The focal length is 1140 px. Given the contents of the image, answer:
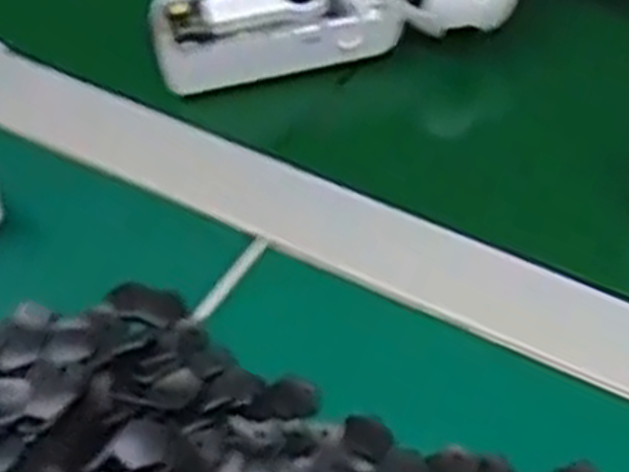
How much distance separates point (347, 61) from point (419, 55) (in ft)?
0.130

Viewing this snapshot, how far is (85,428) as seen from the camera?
40.1 centimetres

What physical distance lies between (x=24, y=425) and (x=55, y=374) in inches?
0.83

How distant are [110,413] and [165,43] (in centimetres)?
20.0

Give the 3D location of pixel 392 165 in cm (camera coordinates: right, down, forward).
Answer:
(3.9, -3.5, 57.6)

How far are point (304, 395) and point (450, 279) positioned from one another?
19.5 cm

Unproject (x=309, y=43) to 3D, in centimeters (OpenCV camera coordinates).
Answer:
(-0.2, -8.9, 53.6)

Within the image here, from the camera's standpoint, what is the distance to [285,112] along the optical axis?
1.775 ft

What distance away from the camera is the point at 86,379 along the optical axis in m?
0.415

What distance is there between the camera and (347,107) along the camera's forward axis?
0.548 meters

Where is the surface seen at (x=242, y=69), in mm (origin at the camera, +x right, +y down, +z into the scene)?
(-33, -77, 533)

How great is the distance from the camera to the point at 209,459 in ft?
1.290

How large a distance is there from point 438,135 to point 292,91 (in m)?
0.086

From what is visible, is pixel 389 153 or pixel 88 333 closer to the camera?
pixel 88 333

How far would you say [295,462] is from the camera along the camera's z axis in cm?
39.5

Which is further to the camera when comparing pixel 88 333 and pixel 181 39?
pixel 181 39

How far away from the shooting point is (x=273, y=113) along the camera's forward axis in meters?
0.541

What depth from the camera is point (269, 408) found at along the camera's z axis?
1.361 feet

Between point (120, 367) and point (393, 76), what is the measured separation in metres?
0.213

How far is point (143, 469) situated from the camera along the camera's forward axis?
387 mm
